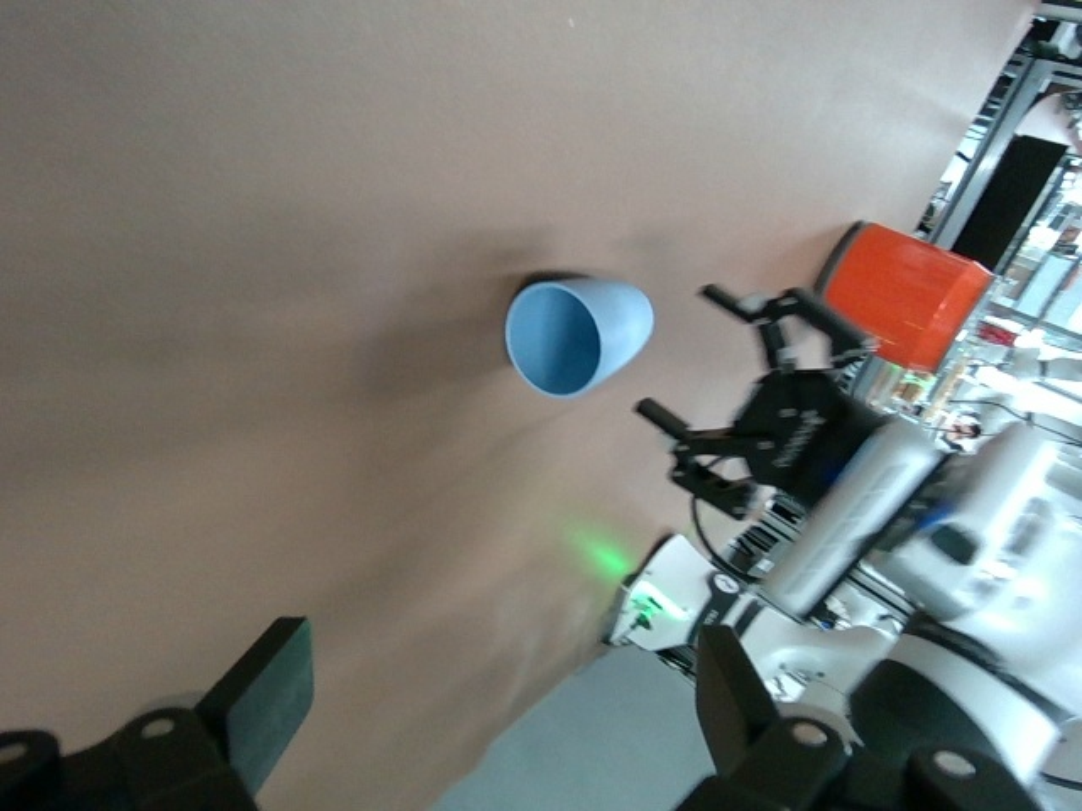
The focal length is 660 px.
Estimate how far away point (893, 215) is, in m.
1.150
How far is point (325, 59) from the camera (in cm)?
27.5
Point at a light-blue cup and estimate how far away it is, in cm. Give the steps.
Position in the image: (572, 330)
Endpoints: (506, 337), (648, 337)
Size in pixels = 648 − 506 = 142 px
Physical size ≈ 10.6 cm
Distance from the camera = focal length × physical size ÷ size in pixels = 660 × 10.6 ÷ 142 = 49.3 cm
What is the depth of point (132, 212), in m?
0.248
